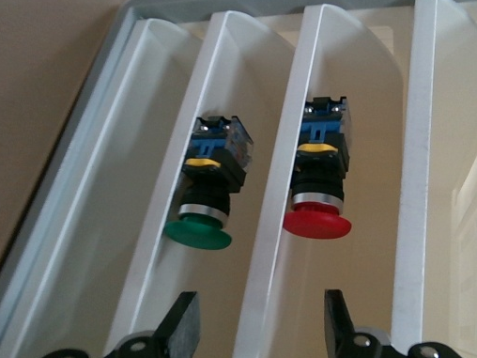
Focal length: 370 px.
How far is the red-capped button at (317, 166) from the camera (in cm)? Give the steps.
Real size ≈ 8.0 cm
Edge pixels: (317, 97), (317, 238)
Size in pixels = 238 - 97 = 141 px
Depth = focal length · real size / size in pixels = 370 · 8.0 / 141 = 21.0 cm
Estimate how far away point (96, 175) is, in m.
0.23
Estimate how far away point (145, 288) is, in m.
0.18
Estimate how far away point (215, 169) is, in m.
0.20
